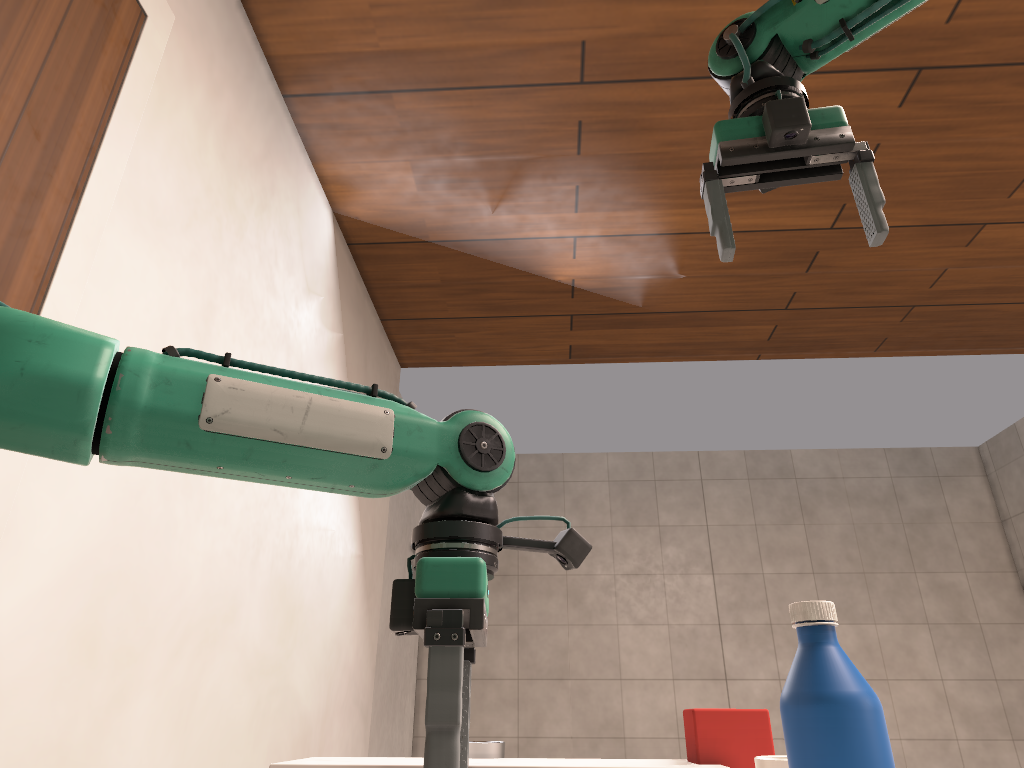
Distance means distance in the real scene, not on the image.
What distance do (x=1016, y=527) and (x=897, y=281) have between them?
2.459 meters

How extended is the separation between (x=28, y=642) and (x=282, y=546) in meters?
0.888

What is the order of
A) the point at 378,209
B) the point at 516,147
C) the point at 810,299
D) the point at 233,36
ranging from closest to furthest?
the point at 233,36 < the point at 516,147 < the point at 378,209 < the point at 810,299

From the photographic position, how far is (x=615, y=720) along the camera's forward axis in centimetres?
387.2

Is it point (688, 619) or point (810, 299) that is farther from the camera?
point (688, 619)

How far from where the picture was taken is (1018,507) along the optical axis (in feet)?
13.394

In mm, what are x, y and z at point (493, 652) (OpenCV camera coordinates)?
(-110, 1596, 4067)

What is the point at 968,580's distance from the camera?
13.438ft

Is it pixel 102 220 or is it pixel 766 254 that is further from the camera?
pixel 766 254

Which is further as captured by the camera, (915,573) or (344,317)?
(915,573)

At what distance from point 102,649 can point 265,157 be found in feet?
3.952

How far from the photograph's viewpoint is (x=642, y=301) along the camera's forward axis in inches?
109.56

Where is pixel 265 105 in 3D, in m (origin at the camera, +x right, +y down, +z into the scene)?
(-0.634, -0.716, 1.758)

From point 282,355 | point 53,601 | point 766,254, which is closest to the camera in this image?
point 53,601

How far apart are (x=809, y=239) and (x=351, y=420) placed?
232.5 cm

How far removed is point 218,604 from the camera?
1.454m

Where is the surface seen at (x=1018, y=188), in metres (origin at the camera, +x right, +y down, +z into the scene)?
(1.618, -0.625, 2.185)

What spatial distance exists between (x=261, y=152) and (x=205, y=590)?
1.059 meters

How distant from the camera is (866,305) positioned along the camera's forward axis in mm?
2803

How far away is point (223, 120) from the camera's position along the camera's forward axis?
1.524 metres

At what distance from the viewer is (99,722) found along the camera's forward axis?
106.6 centimetres

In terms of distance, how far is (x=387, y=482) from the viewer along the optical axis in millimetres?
496

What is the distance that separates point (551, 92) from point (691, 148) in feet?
1.550
